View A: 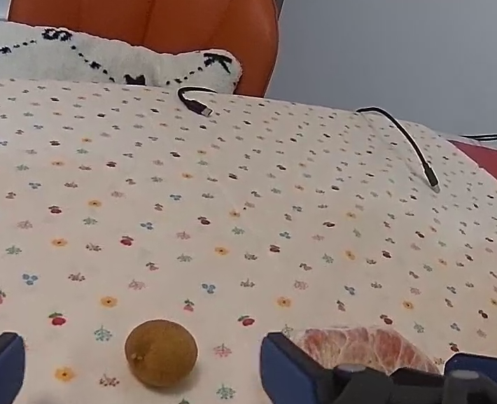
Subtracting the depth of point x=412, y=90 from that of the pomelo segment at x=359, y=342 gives -110 cm.
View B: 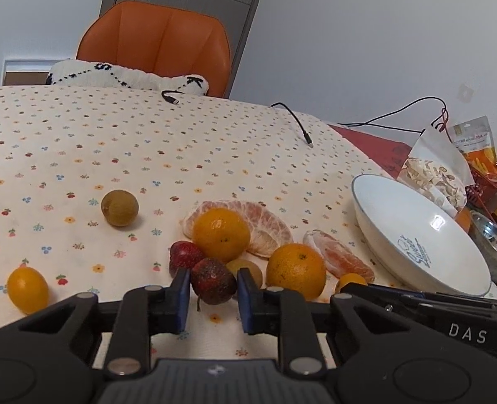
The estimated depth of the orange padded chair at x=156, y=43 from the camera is 87 cm.
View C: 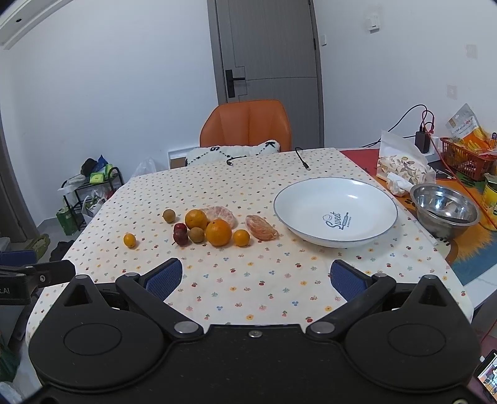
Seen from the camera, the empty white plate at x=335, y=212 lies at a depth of 40 cm.
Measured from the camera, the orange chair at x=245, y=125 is 116 cm away.
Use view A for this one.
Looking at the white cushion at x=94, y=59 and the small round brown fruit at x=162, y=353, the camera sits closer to the small round brown fruit.
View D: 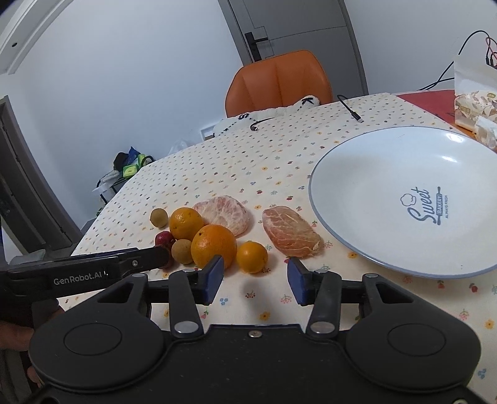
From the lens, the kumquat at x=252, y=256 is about 18 cm away.
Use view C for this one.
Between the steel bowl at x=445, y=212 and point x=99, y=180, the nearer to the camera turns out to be the steel bowl at x=445, y=212.
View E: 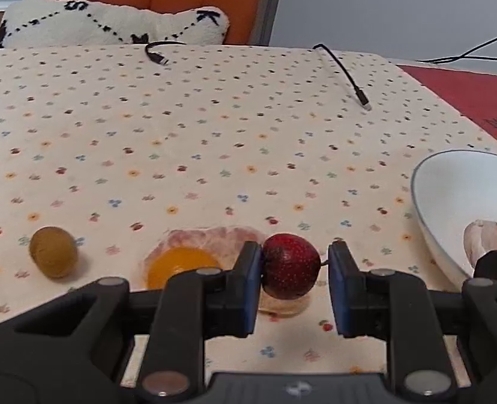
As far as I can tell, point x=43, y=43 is 75 cm from the camera.
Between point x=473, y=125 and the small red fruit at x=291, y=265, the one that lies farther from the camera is point x=473, y=125.
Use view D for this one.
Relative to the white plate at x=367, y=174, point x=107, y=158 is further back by 167 cm.
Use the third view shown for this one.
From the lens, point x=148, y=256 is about 35 cm away.
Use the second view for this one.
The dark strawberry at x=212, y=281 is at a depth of 15 cm.
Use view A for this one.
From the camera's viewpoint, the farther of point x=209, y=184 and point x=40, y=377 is point x=209, y=184.
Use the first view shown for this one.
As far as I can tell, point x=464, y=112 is 119 cm from the camera.
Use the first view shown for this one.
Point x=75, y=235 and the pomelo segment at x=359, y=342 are 16 cm apart.
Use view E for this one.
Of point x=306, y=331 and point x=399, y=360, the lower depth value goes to point x=399, y=360.
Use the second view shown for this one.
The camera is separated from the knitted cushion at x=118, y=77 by 77 cm.
